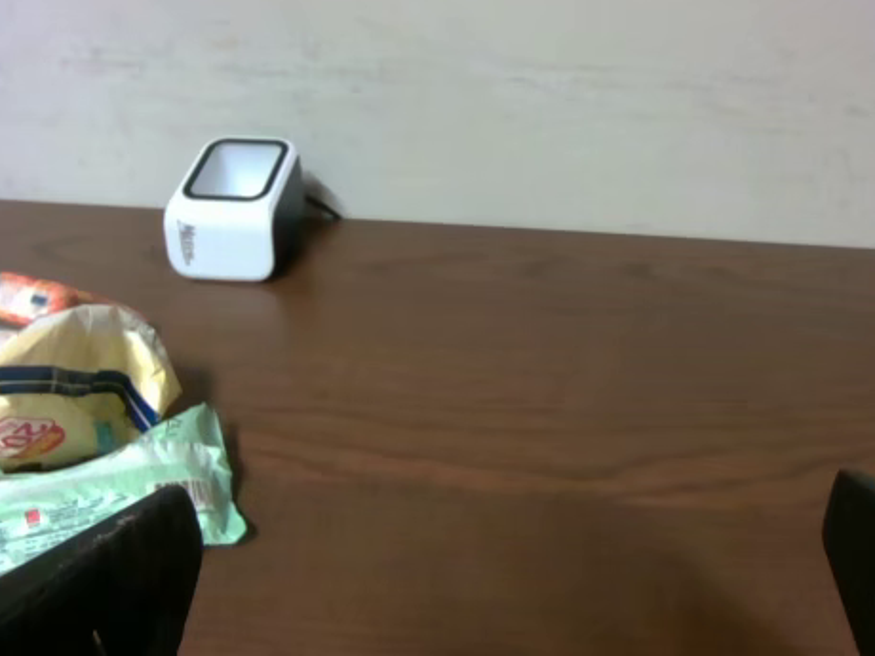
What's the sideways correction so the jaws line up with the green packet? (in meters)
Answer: 0.203 m left
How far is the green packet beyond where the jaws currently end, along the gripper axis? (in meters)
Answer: 0.125 m
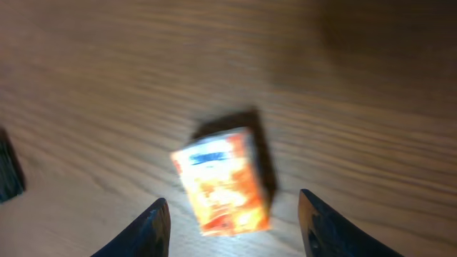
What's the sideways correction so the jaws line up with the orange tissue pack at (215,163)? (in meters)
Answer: 0.008 m left
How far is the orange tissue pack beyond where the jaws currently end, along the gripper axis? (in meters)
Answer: 0.059 m
